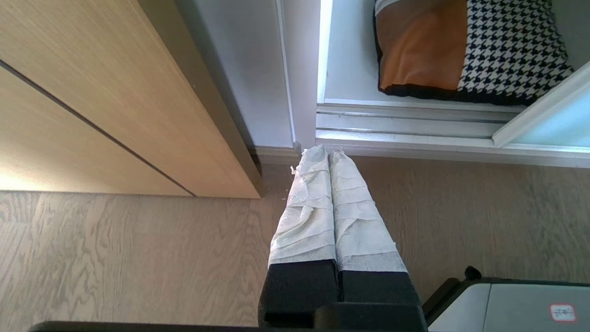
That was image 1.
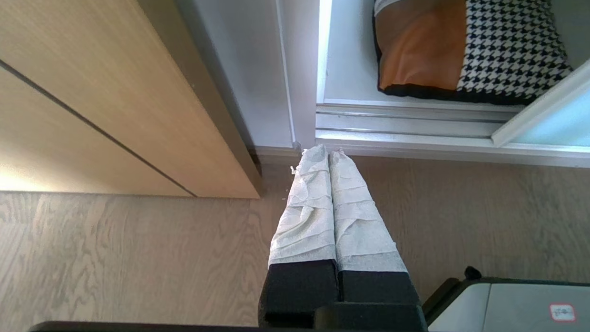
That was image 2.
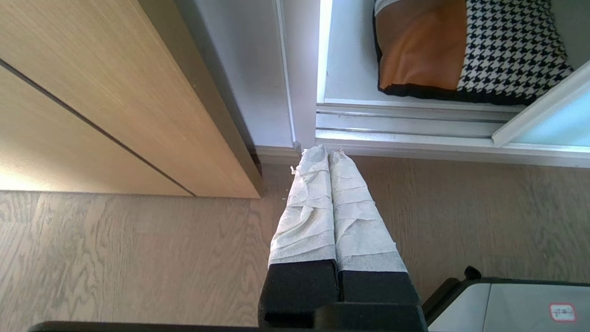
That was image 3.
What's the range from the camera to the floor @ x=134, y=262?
67 centimeters
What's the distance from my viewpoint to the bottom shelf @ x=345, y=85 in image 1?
74 centimeters
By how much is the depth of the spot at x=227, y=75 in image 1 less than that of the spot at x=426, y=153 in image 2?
28 centimeters
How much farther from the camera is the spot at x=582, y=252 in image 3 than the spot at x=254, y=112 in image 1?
12 centimeters
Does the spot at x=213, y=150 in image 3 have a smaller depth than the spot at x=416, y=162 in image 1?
yes
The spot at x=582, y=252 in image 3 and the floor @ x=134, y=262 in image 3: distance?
98 centimeters
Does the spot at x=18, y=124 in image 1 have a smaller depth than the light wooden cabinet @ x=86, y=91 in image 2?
no
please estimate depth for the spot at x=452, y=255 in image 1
67 centimeters
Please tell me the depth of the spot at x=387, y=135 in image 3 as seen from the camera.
70 centimeters
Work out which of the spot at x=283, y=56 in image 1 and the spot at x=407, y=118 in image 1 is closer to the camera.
the spot at x=283, y=56 in image 1
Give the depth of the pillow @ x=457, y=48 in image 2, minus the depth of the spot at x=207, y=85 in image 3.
29 centimeters
